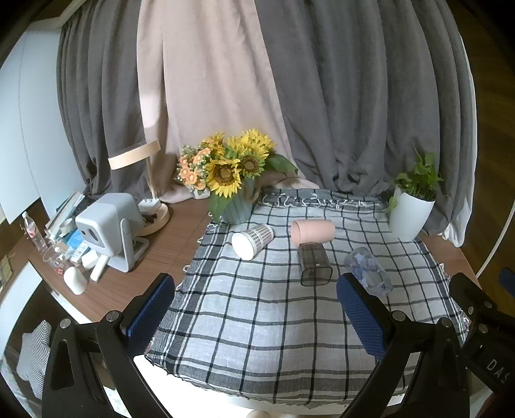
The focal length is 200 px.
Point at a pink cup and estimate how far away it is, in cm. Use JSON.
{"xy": [306, 230], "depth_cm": 47.0}
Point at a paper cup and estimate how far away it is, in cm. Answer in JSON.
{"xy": [247, 243], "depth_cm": 45.7}
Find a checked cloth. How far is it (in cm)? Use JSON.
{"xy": [242, 328], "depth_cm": 33.3}
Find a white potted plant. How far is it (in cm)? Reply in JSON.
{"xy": [412, 202], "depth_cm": 40.9}
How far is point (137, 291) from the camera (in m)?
0.406
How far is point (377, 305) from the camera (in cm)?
7.2
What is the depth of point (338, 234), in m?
0.541
